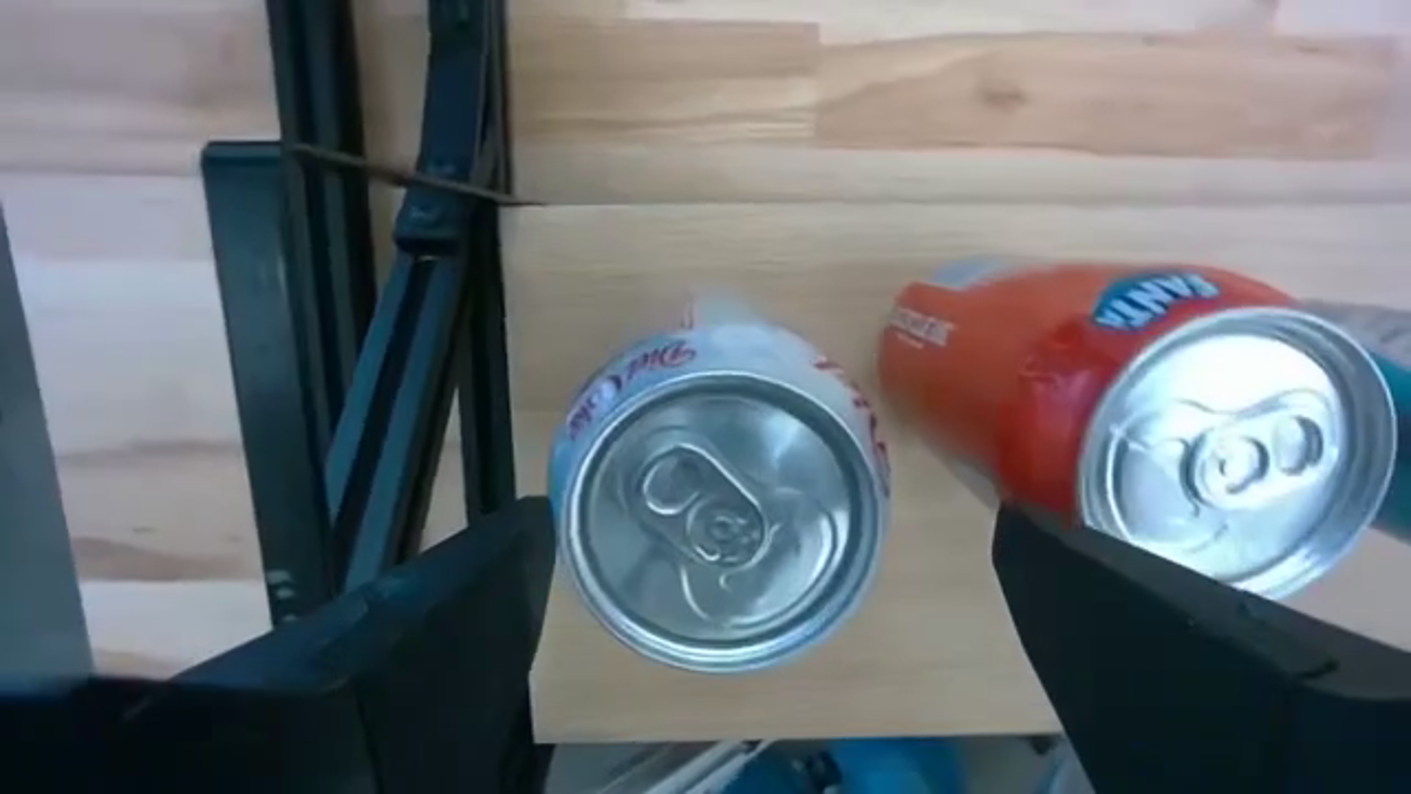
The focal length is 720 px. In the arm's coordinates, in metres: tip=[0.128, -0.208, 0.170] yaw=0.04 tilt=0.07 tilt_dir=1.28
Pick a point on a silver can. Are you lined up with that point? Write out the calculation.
Silver can: pixel (722, 481)
Going straight down, the gripper lands at: (771, 500)
Gap right in the image ≈ -0.008 m
Gap up in the image ≈ 0.003 m
Image right, in the arm's axes = (cos(yaw), sin(yaw)) = (cos(0.04), sin(0.04)) = (0.999, 0.040)
Image up, in the arm's axes = (-sin(yaw), cos(yaw)) = (-0.040, 0.999)
Move = gap right × image right + gap up × image up = -0.008 × (0.999, 0.040) + 0.003 × (-0.040, 0.999) = (-0.008, 0.003) m
Target = tip + move = (0.128, -0.208) + (-0.008, 0.003) = (0.120, -0.205) m
Distance to move = √((-0.008)² + 0.003²) = 0.009 m
Lined up (within 0.02 m)? 0.009 < 0.02, so yes
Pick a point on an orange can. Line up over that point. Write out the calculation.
Orange can: pixel (1158, 406)
Going straight down, the gripper lands at: (771, 500)
Gap right in the image ≈ 0.066 m
Gap up in the image ≈ 0.015 m
Image right, in the arm's axes = (cos(yaw), sin(yaw)) = (cos(0.04), sin(0.04)) = (0.999, 0.040)
Image up, in the arm's axes = (-sin(yaw), cos(yaw)) = (-0.040, 0.999)
Move = gap right × image right + gap up × image up = 0.066 × (0.999, 0.040) + 0.015 × (-0.040, 0.999) = (0.065, 0.018) m
Target = tip + move = (0.128, -0.208) + (0.065, 0.018) = (0.193, -0.190) m
Distance to move = √(0.065² + 0.018²) = 0.067 m
Lined up to begin with (within 0.02 m)? 0.067 ≥ 0.02, so no
